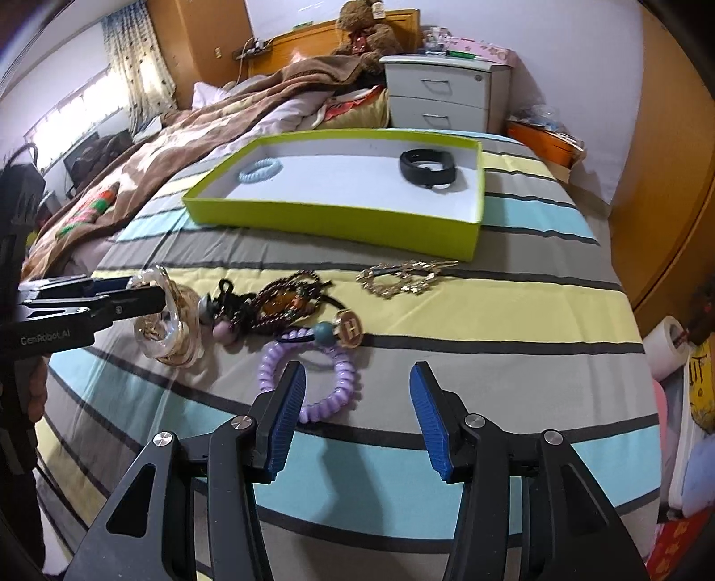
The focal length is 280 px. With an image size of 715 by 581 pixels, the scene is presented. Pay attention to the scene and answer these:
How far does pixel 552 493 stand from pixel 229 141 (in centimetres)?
83.4

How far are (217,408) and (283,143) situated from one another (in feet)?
1.037

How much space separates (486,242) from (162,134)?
76.72 inches

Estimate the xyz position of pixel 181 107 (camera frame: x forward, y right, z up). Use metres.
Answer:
(1.669, -1.602, 1.774)

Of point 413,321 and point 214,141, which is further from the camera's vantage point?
point 214,141

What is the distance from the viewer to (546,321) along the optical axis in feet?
0.453

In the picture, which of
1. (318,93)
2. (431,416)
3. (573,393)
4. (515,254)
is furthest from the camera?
(318,93)

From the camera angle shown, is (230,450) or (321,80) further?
(321,80)

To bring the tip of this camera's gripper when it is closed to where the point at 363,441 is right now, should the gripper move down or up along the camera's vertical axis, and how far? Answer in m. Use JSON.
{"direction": "down", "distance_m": 0.030}

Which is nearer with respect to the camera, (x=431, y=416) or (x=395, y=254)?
(x=431, y=416)

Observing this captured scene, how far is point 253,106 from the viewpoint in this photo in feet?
2.710

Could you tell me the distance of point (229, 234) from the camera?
23.0 centimetres

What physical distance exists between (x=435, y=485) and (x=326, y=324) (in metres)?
0.096

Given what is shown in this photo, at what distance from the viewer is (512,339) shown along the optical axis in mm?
136

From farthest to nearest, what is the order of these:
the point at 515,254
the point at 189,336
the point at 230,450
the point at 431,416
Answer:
the point at 515,254
the point at 189,336
the point at 431,416
the point at 230,450

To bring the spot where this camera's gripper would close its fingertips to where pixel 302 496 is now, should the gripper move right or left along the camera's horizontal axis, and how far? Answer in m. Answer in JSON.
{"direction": "left", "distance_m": 0.026}

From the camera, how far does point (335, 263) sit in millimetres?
187

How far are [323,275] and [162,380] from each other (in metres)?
0.135

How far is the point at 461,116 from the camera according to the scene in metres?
0.739

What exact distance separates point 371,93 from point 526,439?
115.0cm

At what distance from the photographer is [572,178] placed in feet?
3.000

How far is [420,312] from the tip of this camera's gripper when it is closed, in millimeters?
54

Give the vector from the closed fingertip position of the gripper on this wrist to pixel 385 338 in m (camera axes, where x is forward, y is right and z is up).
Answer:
(0.019, 0.015, 0.015)

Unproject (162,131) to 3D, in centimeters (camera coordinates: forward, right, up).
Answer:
(118.1, -123.3, 108.1)

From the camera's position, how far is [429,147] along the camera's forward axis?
0.250m

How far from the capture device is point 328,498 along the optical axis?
10.2 centimetres

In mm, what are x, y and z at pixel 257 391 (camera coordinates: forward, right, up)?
(139, -54, -50)
